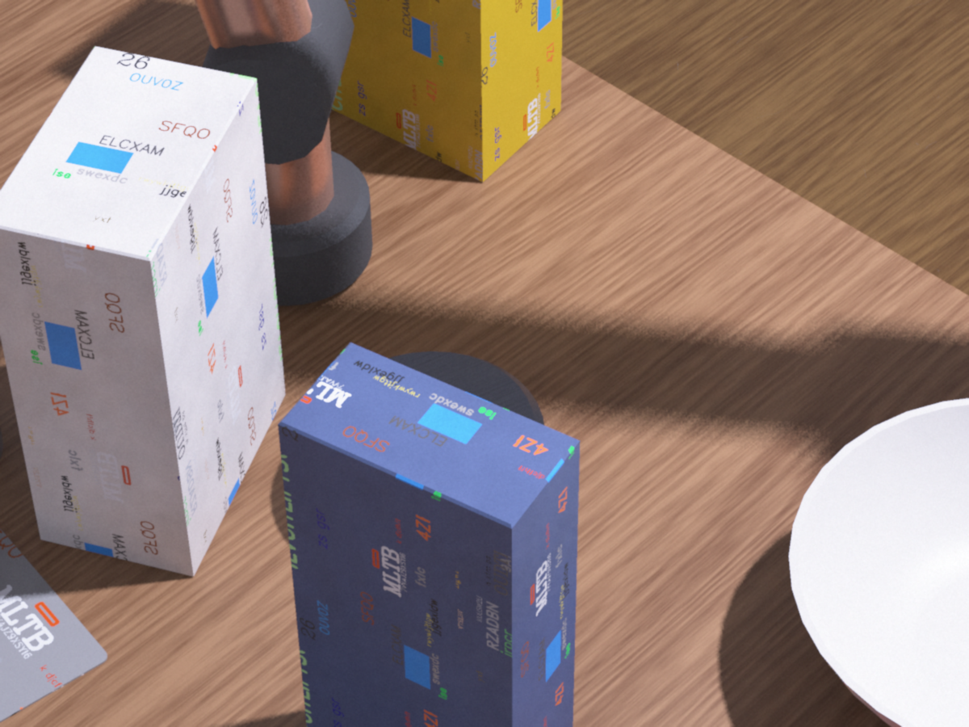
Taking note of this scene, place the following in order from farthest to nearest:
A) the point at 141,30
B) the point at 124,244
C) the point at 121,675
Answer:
the point at 141,30
the point at 121,675
the point at 124,244

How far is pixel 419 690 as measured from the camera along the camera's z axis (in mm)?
838

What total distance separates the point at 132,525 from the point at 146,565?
22 millimetres

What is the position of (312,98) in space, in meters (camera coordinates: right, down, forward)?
(-0.065, -0.099, 0.994)

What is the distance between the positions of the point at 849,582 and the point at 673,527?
76mm

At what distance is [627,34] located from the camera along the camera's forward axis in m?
2.354

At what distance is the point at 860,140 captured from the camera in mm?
2250

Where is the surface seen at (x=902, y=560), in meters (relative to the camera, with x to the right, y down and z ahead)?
(0.152, 0.072, 0.964)

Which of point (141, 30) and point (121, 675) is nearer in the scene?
point (121, 675)

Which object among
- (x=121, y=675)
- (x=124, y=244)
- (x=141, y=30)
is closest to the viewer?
(x=124, y=244)

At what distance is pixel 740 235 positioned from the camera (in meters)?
1.100

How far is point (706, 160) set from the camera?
1133 mm

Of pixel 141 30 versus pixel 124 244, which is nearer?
pixel 124 244

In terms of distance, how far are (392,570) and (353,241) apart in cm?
28.3

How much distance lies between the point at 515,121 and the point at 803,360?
0.556ft

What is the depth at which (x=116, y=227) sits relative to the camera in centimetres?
86.9

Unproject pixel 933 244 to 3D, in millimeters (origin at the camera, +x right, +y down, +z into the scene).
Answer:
(366, -97, 2160)

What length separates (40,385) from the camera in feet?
3.025

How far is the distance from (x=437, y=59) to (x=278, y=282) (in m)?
0.117

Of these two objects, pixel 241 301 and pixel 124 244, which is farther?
pixel 241 301

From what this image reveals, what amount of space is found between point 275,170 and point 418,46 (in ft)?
0.322

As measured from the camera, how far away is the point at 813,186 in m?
2.211

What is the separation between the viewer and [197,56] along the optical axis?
3.886 feet
